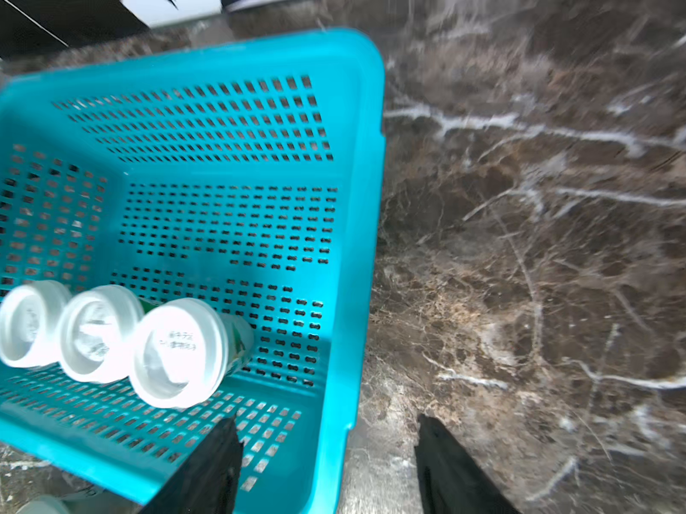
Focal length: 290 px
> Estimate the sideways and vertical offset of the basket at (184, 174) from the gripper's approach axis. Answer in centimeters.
left by 15.7 cm and up by 2.9 cm
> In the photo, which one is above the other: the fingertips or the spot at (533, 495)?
the fingertips
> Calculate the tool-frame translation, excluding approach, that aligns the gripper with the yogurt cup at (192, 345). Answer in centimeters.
left by 9.5 cm and down by 5.2 cm
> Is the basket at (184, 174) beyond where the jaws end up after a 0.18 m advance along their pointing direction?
yes
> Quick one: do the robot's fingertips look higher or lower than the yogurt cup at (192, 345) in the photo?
lower
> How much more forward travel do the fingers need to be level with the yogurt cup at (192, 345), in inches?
approximately 3.8 in
